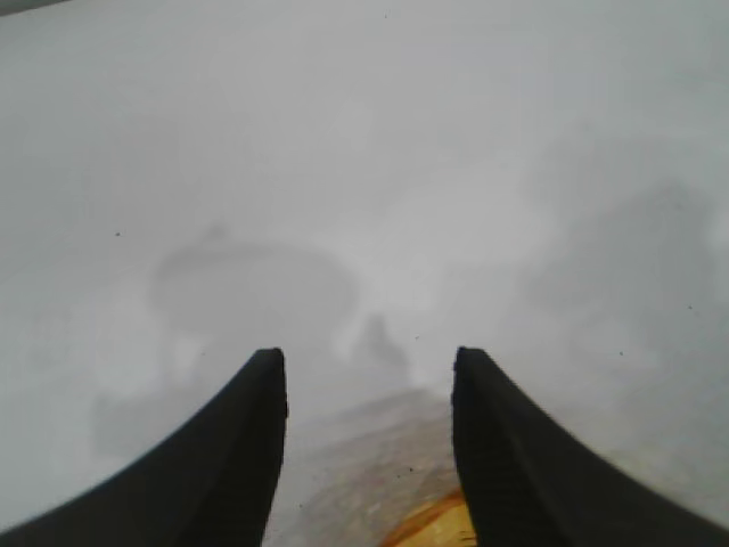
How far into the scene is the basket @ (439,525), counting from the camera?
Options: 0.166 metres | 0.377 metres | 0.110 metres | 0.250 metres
0.250 metres
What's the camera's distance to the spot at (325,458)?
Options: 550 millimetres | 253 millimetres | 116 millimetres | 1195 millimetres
253 millimetres
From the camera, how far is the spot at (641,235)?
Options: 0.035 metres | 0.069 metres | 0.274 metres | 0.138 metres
0.274 metres
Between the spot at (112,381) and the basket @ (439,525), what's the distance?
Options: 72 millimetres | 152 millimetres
152 millimetres
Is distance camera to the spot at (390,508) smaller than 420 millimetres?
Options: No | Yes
Yes
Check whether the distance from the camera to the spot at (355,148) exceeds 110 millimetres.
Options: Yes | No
Yes
